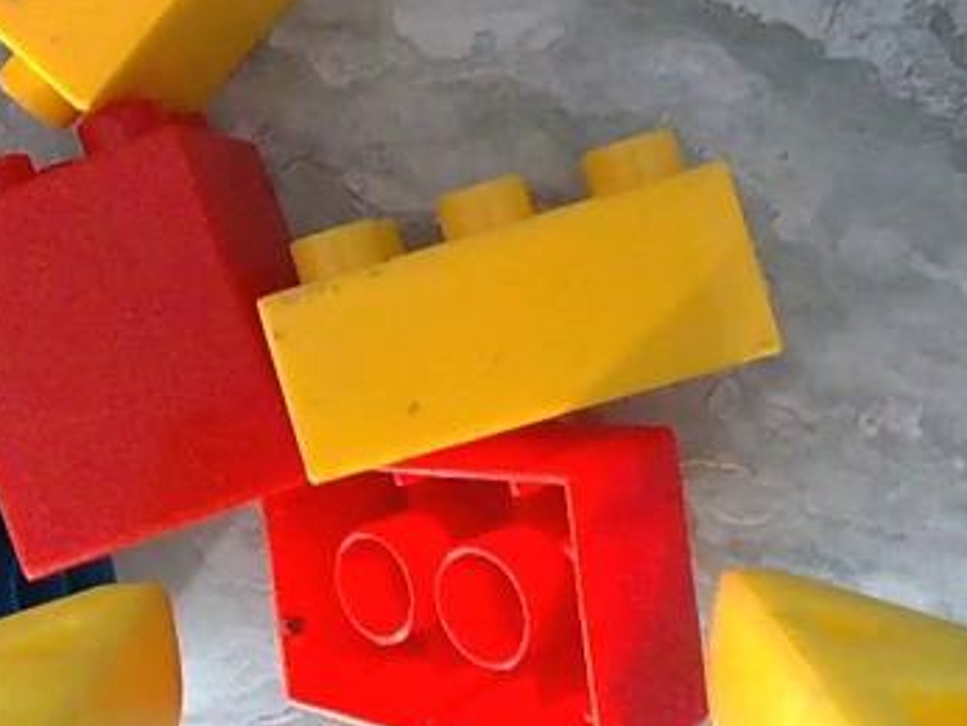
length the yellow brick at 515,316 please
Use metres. approx. 0.05 m
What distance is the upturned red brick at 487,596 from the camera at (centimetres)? approx. 11 cm
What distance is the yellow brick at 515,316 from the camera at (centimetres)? approx. 11 cm
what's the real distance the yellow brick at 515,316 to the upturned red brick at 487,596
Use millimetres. approx. 30 mm
